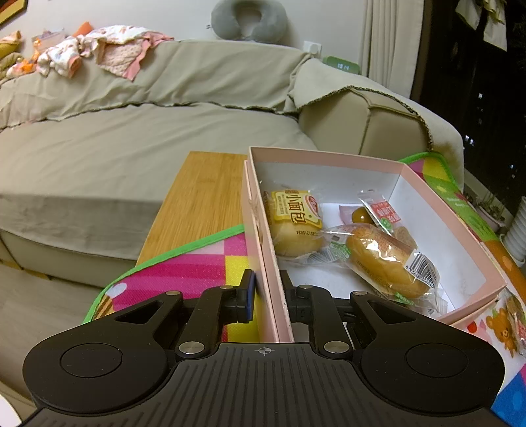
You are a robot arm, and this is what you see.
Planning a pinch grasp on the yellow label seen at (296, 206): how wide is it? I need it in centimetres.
Approximately 4cm.
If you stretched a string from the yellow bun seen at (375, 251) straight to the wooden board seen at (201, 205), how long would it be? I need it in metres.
Approximately 0.19m.
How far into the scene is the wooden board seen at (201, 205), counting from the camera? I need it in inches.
Approximately 11in.
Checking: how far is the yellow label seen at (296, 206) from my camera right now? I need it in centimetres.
Approximately 21cm.
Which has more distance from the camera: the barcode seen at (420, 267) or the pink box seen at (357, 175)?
The pink box.
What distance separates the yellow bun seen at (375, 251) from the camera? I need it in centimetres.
Approximately 16cm.
